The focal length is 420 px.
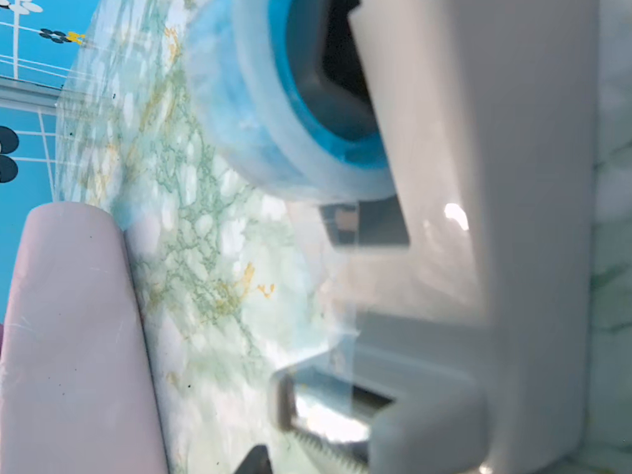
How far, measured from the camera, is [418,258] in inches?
2.69

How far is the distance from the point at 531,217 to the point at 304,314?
10.3cm

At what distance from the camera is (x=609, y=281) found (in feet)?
0.23

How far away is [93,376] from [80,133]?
0.39 m

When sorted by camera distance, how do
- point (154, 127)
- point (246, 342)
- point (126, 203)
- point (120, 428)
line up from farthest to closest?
point (126, 203)
point (154, 127)
point (120, 428)
point (246, 342)

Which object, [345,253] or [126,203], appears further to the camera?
[126,203]

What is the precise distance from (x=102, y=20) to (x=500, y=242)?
0.52m

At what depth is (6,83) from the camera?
80.4 centimetres

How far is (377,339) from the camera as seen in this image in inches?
3.29

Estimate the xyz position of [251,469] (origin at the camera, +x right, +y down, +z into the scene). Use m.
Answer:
(-0.011, 0.041, 0.081)

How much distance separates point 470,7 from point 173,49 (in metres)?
0.26

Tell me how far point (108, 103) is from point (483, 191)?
454mm

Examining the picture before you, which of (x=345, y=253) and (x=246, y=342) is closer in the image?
(x=345, y=253)

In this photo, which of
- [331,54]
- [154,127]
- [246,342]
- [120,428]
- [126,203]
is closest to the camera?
[331,54]

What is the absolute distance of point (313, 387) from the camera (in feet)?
0.26

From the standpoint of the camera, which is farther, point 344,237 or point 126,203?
point 126,203

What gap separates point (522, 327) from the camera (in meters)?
0.06

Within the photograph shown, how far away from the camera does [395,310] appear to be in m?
0.08

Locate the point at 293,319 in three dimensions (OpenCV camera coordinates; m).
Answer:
(-0.007, 0.029, 0.160)

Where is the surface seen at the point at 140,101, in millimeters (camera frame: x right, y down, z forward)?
(-133, -99, 341)

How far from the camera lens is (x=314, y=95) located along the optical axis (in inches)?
2.43

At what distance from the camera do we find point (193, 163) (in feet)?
0.81

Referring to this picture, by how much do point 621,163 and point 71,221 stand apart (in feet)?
1.15
